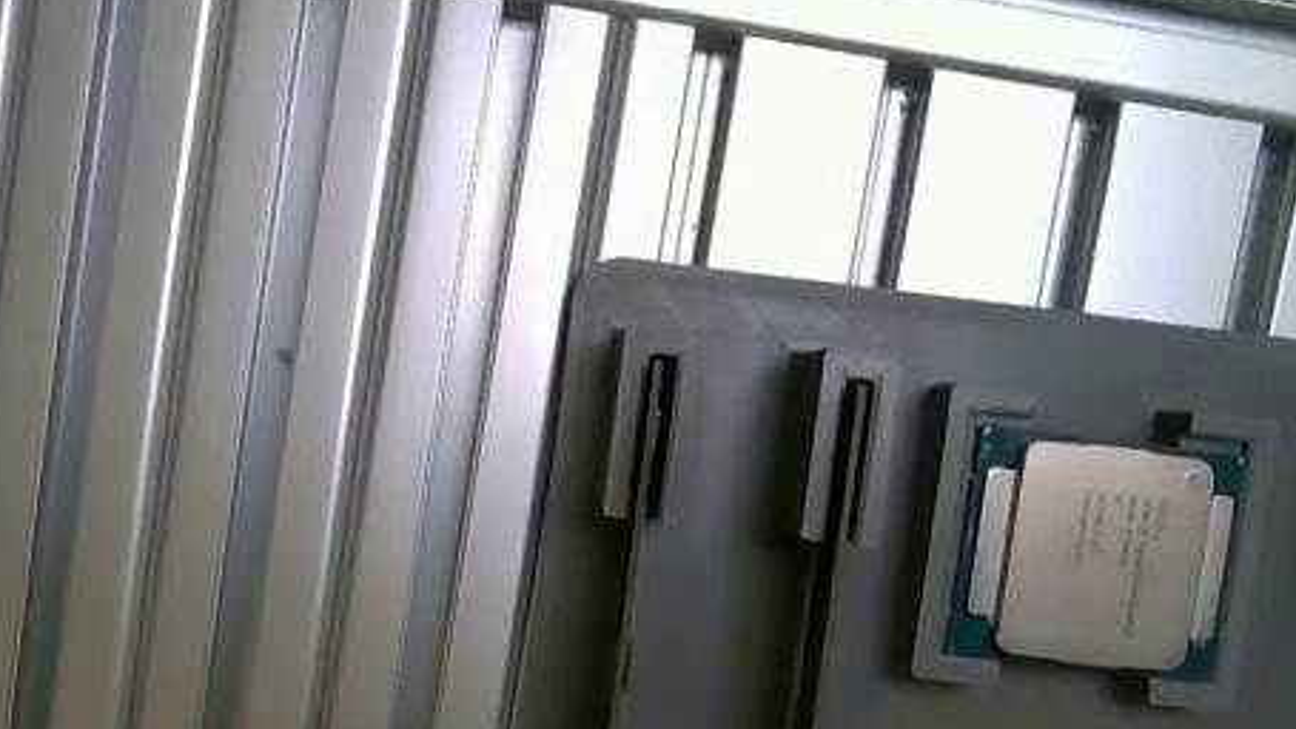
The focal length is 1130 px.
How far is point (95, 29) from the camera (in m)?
0.23
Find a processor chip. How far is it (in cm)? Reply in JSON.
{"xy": [1109, 519], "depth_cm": 21.3}
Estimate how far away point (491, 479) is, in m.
0.23
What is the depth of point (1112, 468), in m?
0.21
